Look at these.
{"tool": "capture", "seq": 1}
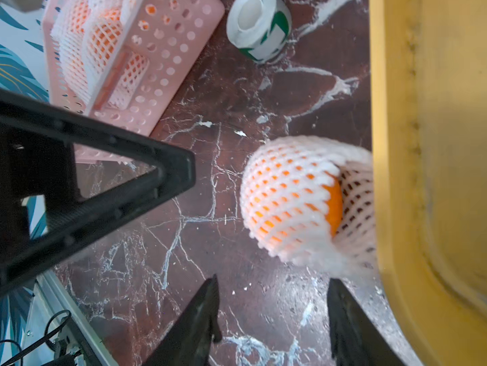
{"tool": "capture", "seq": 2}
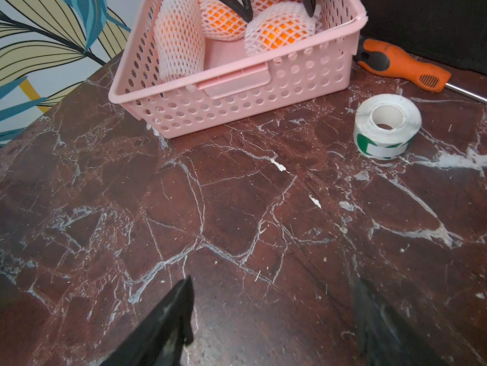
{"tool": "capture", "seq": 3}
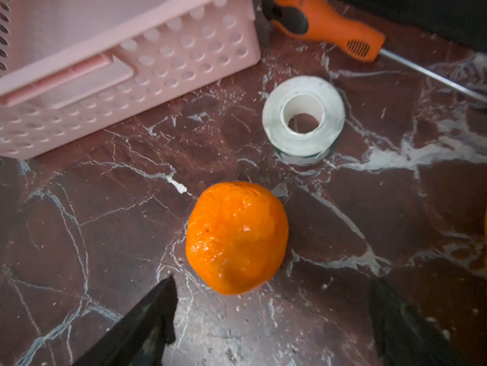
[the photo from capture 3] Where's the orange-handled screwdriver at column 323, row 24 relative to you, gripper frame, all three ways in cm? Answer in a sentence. The hand-frame displacement from the fingertips to the orange-handled screwdriver at column 323, row 24 is 3.8 cm right, 9.7 cm up and 13.3 cm forward.
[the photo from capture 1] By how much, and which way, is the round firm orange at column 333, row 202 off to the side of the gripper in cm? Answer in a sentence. Centering the tool tip on the round firm orange at column 333, row 202 calls for a sideways translation of 3.3 cm right.
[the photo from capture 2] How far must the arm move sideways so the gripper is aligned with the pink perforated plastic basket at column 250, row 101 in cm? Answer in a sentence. With respect to the gripper tips, the lateral displacement of the pink perforated plastic basket at column 250, row 101 is 2.5 cm left.
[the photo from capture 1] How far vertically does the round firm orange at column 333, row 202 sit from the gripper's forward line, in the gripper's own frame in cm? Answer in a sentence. To bring the jaws onto the round firm orange at column 333, row 202 vertically in the wrist view, the gripper should travel 1.5 cm up.
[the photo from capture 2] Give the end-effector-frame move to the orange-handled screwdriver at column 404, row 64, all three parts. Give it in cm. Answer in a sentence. The move that takes the tool tip to the orange-handled screwdriver at column 404, row 64, in its own frame, is 13.8 cm right, 6.6 cm up and 19.2 cm forward.
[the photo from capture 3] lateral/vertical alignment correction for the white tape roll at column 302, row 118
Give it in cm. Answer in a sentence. Depth aside, aligning with the white tape roll at column 302, row 118 needs a move of 2.4 cm right and 3.5 cm up.
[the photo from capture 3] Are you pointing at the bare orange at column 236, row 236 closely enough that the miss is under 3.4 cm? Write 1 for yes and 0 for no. 1
